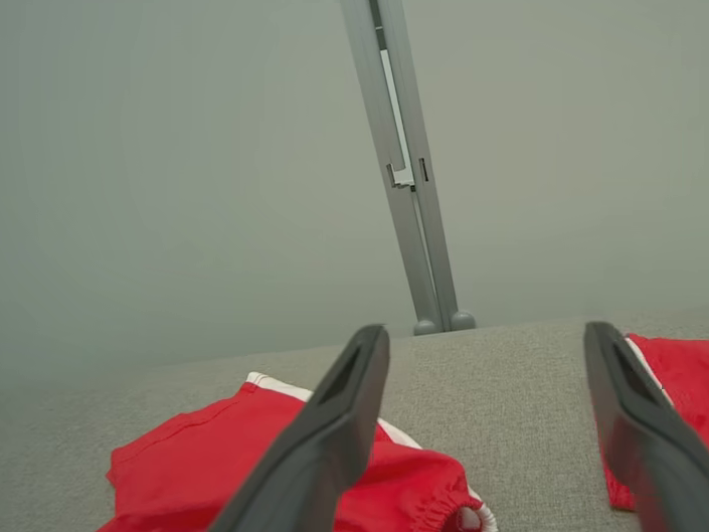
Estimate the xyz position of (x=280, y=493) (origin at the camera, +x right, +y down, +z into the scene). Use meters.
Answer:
(-0.010, 0.032, 0.072)

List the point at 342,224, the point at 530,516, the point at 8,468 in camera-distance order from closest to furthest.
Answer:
the point at 530,516, the point at 8,468, the point at 342,224

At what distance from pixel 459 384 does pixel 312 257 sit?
12.70 inches

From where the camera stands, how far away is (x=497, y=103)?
53.1 centimetres

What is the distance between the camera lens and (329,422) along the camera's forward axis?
0.274 feet

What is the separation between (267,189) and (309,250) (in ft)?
0.285

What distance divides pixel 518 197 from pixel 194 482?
17.49 inches

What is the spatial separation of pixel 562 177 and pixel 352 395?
542mm

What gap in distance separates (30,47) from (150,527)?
0.557m

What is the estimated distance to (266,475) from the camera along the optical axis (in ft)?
0.248

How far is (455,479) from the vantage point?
231 mm

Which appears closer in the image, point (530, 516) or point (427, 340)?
point (530, 516)

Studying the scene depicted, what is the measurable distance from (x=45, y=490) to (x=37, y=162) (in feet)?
1.399

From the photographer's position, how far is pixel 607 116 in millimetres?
519

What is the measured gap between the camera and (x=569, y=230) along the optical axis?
0.578 meters

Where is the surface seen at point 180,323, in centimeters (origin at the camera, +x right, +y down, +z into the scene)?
(-23.0, 8.0, 73.4)

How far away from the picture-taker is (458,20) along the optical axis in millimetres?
508

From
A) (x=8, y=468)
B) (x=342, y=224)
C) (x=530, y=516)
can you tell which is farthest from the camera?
(x=342, y=224)

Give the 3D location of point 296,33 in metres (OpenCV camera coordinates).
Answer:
(-0.056, -0.239, 0.549)

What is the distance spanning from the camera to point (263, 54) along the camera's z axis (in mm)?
565

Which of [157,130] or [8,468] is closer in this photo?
[8,468]

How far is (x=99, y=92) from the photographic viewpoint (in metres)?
0.623

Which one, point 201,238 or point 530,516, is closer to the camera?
point 530,516
